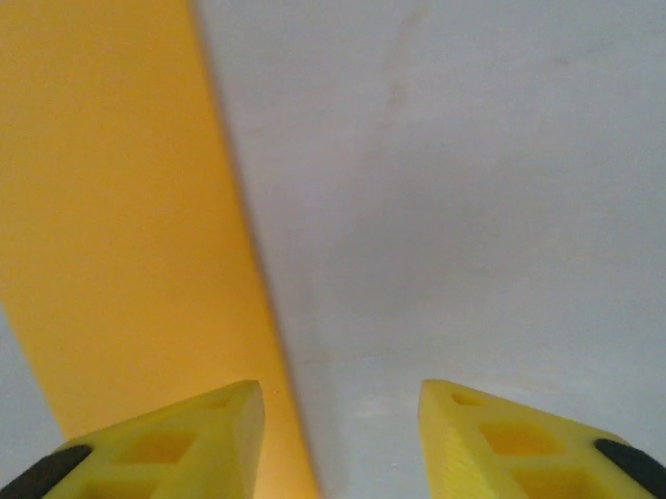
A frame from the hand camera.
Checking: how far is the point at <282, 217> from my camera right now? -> ~5.2 inches
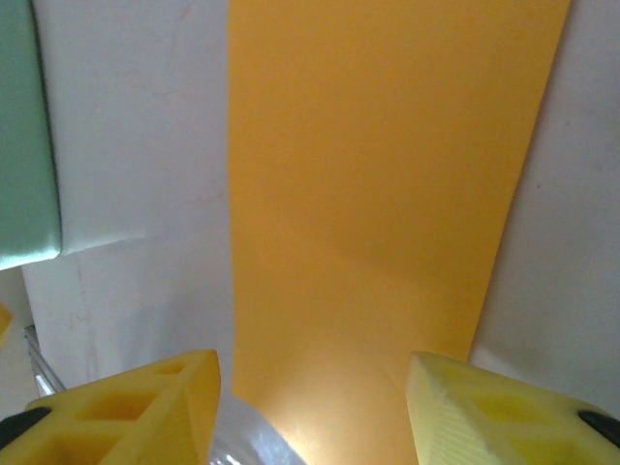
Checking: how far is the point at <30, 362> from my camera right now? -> ~21.3 inches
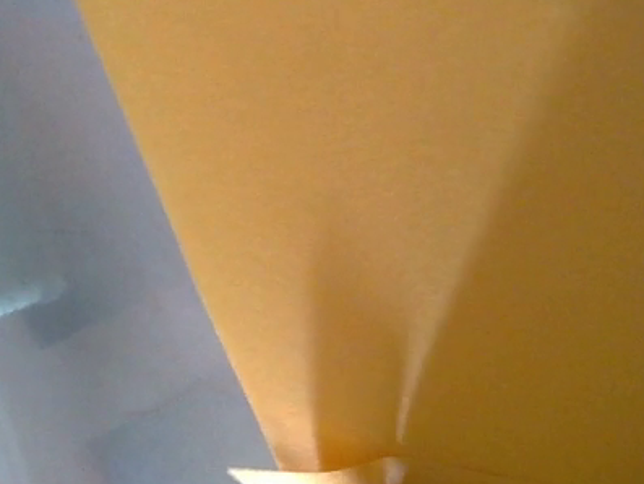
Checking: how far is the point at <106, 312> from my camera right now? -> ~5.5 inches
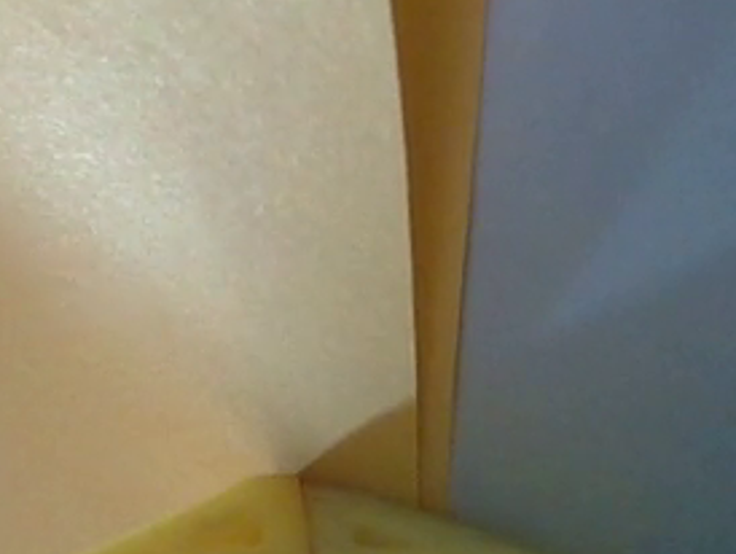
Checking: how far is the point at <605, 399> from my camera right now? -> ~2.8 inches
